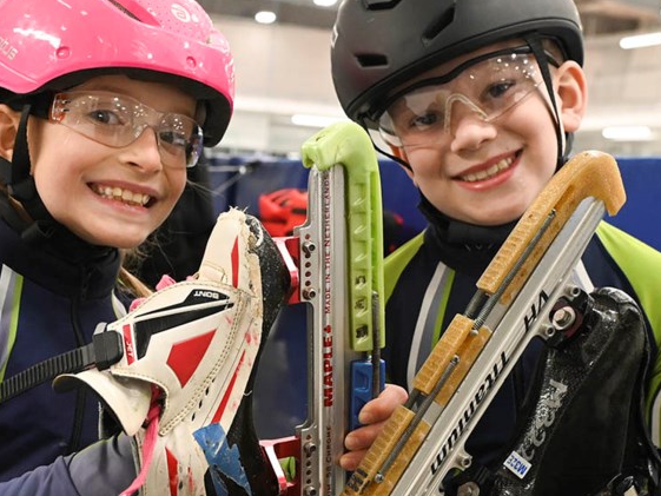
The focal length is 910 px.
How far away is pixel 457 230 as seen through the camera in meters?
1.17

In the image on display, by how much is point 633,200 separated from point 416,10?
1324 mm

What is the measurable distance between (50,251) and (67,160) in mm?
126

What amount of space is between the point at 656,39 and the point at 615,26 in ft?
2.27

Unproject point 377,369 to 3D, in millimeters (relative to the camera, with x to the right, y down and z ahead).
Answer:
(52, 134, 1005)

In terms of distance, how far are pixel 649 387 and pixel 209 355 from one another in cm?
53

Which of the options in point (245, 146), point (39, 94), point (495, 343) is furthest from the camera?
point (245, 146)

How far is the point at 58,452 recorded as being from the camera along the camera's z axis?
1086mm

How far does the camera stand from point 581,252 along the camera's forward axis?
93cm

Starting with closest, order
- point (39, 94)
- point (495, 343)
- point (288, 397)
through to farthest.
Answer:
1. point (495, 343)
2. point (39, 94)
3. point (288, 397)

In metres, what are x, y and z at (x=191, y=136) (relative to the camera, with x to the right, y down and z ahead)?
(-0.18, -0.15, 1.19)

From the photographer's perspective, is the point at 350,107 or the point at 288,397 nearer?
the point at 350,107

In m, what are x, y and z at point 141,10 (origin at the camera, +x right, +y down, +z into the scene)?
(-0.23, -0.29, 1.14)

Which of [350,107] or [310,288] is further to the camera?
[350,107]

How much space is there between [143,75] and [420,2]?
35 cm

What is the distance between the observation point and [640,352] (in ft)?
3.05

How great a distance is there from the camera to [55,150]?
110cm

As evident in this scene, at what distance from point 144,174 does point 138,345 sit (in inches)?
12.2

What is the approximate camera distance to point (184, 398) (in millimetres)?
859

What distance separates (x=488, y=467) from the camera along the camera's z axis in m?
0.97

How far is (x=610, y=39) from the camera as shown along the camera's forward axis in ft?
49.5

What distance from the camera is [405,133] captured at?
47.3 inches

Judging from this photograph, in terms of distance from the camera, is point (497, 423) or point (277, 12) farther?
point (277, 12)
